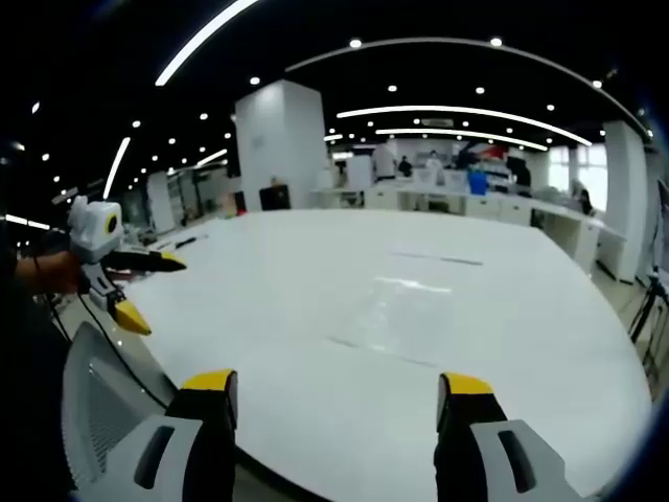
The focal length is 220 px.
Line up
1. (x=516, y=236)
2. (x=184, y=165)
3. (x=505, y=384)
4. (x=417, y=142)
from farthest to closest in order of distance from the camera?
1. (x=417, y=142)
2. (x=184, y=165)
3. (x=516, y=236)
4. (x=505, y=384)

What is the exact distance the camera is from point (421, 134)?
15.852 ft

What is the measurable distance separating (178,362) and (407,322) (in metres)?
0.394

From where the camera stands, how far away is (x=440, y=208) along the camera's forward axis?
13.233ft

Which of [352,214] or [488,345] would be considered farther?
[352,214]

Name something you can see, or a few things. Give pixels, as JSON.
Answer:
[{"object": "clear bag", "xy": [402, 314]}]

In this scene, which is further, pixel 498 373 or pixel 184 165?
pixel 184 165

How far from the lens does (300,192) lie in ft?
9.057

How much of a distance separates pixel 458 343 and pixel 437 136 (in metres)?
6.311

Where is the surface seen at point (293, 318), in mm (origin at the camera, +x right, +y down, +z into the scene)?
(-76, 92, 384)

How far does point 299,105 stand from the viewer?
237.7 centimetres

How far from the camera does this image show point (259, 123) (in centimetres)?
241.1

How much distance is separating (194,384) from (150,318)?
50.4 cm

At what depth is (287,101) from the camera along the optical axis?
222.0 cm

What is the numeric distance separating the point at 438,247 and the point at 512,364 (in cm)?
46.5

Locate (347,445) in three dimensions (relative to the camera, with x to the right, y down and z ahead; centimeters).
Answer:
(1.2, 18.2, 17.2)

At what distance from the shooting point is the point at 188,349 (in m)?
0.306

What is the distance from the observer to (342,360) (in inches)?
11.29
